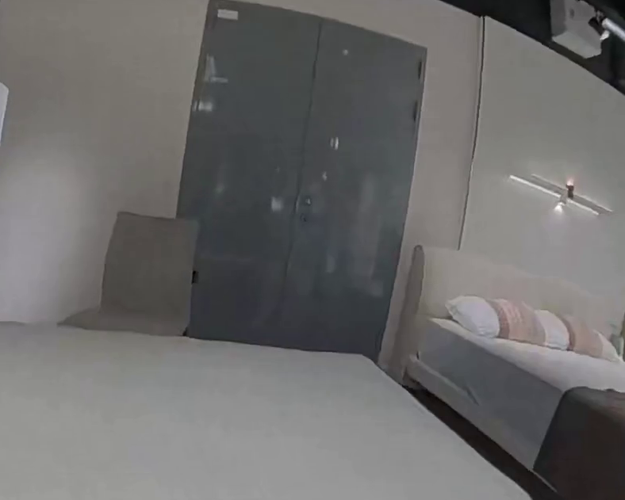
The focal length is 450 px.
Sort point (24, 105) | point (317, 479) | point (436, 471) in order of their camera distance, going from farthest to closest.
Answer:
1. point (24, 105)
2. point (436, 471)
3. point (317, 479)

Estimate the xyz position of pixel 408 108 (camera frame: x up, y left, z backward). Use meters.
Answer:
(0.977, -0.663, -3.019)

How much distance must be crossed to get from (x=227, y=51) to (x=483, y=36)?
1.881 metres

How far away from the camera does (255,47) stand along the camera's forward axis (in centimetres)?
273.8

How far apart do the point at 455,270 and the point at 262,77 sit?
171.2 centimetres

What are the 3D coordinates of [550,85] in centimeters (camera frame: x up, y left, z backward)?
(141.7, -192.2, -330.0)

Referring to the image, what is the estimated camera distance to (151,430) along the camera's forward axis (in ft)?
1.895

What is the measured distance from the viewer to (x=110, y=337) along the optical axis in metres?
1.031

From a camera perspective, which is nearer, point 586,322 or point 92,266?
point 92,266

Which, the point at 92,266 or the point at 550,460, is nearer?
the point at 550,460

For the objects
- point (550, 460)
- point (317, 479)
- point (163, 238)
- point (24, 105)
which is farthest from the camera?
point (24, 105)

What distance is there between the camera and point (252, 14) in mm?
2723

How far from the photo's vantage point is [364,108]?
2.937 m

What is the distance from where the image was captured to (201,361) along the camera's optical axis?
0.964 meters

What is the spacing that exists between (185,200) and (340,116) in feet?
3.663

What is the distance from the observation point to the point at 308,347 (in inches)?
115.12

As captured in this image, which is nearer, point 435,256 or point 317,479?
point 317,479

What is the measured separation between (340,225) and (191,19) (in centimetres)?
162.6

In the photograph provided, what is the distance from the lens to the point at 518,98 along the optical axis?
10.541ft

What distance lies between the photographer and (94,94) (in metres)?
2.479

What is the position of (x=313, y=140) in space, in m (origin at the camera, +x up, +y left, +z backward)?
(0.696, -0.020, -2.859)

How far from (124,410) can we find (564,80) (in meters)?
4.013

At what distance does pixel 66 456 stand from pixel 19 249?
2.393m
